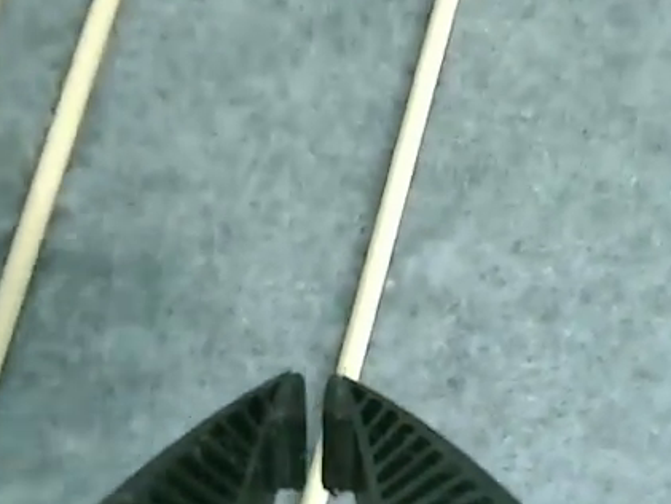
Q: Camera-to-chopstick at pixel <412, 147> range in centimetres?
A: 19.3
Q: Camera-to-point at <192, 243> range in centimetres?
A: 18.3
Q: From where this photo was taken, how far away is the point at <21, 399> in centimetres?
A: 17.7
